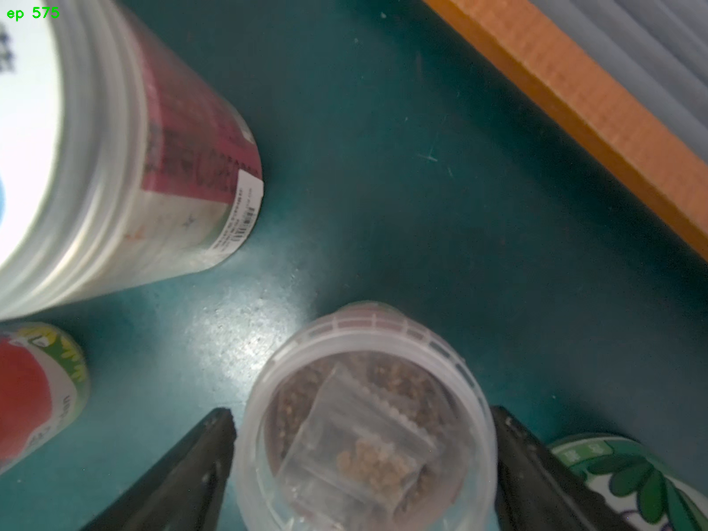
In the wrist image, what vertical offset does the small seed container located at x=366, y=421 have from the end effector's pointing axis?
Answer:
Up 0.7 in.
